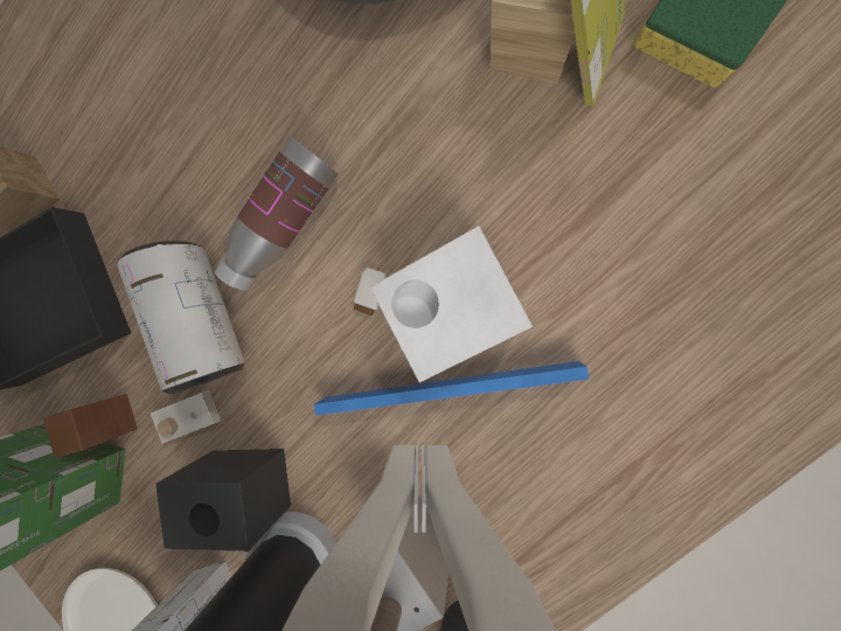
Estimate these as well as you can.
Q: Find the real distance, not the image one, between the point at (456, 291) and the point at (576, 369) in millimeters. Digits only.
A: 115
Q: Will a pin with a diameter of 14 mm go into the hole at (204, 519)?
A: Yes
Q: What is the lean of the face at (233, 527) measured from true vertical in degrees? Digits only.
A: 90
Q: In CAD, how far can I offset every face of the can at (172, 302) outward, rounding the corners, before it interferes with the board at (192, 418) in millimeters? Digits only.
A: 12
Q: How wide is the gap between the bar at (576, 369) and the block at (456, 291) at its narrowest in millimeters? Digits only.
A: 15
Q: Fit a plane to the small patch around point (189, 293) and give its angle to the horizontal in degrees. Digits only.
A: 59
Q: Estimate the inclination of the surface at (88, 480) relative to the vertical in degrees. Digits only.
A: 0
